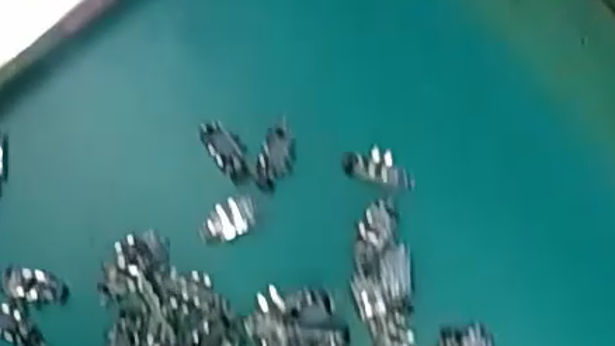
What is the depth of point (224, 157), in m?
0.32
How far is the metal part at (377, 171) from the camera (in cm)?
32.1
